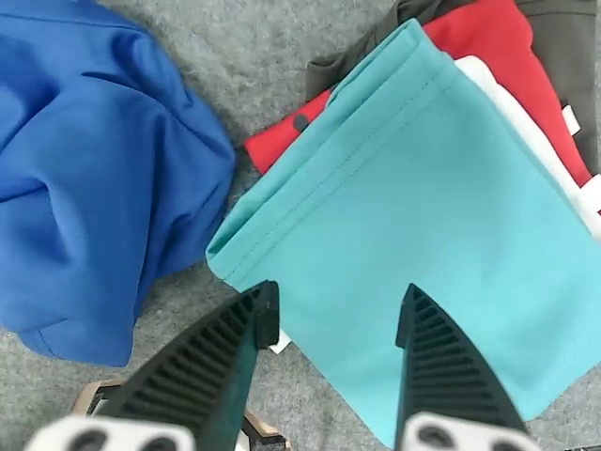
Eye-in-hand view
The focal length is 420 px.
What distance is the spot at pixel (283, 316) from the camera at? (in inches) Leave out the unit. 8.3
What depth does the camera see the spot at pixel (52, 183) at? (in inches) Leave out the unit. 6.1
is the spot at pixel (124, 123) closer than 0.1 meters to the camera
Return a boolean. false
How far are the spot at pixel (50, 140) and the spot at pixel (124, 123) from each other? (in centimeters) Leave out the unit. 3.1
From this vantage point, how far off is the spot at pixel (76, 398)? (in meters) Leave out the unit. 0.262
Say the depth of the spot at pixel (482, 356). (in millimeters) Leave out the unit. 96
